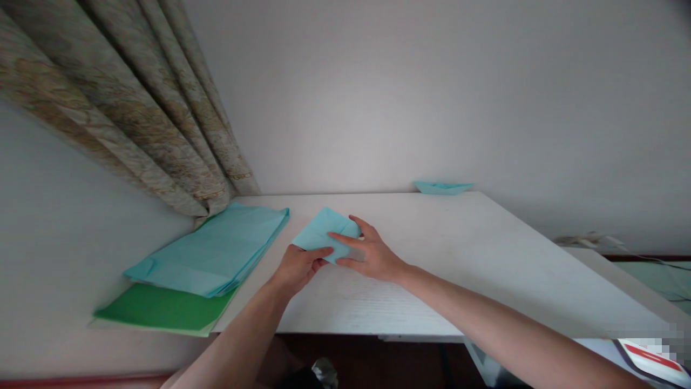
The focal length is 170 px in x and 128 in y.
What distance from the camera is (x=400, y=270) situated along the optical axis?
0.274 metres

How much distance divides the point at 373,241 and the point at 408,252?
128 mm

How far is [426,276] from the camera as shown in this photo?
0.872 feet

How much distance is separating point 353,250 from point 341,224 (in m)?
0.068

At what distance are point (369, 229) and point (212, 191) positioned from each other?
0.412 meters

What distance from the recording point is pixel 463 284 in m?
0.306

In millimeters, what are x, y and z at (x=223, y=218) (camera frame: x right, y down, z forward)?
(-351, 114, 501)

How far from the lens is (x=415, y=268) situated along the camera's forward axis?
0.907 ft

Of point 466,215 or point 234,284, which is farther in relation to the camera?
point 466,215

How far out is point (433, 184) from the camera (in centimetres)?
59.6

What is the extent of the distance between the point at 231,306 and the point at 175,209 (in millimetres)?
294

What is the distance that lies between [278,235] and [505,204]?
83.4cm

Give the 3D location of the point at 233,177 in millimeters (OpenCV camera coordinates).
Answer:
(-346, -52, 543)

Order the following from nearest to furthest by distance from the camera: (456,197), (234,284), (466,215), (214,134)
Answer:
(234,284)
(214,134)
(466,215)
(456,197)

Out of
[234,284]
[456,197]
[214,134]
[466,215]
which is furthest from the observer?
[456,197]

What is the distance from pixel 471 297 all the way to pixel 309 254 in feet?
0.848

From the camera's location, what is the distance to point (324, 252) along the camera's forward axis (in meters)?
0.303

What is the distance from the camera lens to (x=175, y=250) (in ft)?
1.292

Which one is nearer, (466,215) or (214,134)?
(214,134)

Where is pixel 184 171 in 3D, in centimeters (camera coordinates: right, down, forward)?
(-34.4, -5.1, 36.9)

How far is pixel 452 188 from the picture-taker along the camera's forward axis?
0.581 metres

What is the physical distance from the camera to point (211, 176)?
400 mm
